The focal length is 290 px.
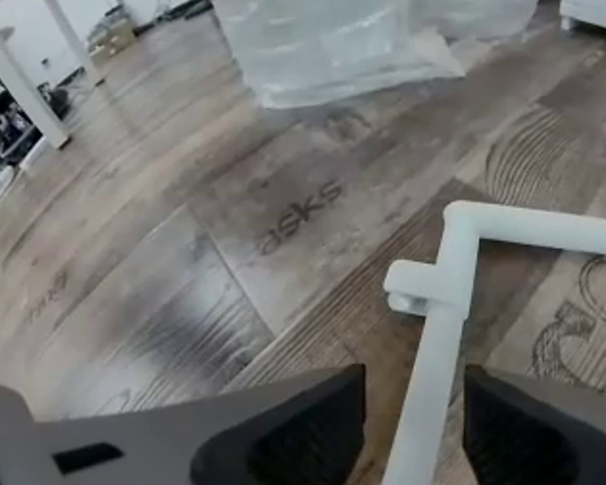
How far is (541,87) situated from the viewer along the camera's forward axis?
0.215m

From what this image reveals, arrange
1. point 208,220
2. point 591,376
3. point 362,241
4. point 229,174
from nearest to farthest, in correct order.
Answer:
point 591,376
point 362,241
point 208,220
point 229,174

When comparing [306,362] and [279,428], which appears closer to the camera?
[279,428]

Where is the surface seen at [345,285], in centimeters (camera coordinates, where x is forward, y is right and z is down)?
(18.7, 2.6, 2.8)

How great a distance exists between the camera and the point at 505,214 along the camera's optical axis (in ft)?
0.454

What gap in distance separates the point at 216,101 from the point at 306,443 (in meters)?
0.496

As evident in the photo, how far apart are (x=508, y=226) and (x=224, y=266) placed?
0.682 ft

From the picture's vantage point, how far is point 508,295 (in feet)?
0.442

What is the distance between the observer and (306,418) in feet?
0.254

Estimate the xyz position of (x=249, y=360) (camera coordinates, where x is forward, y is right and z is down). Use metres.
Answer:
(0.187, -0.036, 0.073)

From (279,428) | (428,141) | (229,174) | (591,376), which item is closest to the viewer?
(279,428)

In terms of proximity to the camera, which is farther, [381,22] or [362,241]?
[381,22]

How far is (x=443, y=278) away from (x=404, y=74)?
0.895ft

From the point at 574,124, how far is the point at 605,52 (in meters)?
0.240

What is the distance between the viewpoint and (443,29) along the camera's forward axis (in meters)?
0.332

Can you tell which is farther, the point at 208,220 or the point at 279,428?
the point at 208,220

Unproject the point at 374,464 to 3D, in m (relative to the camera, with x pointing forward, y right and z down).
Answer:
(0.125, 0.027, 0.112)

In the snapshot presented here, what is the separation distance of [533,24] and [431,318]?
0.558m

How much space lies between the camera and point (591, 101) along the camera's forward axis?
17.8cm

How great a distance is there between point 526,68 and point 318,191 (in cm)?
30.1

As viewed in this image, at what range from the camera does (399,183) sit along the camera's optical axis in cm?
21.6

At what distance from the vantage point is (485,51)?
0.295 metres

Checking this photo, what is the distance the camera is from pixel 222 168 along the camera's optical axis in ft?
1.067
